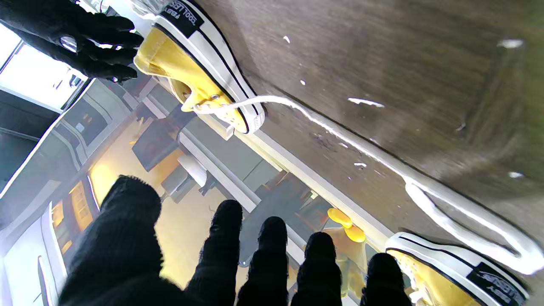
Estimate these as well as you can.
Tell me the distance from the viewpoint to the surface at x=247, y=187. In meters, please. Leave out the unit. 0.598
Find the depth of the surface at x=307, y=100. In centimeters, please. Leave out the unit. 19.1
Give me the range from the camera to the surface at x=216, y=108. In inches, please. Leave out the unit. 11.7
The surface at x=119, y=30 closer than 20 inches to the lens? yes
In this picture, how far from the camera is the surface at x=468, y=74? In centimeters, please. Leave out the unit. 6.9
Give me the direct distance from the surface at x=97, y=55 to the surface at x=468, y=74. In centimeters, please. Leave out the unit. 34.7
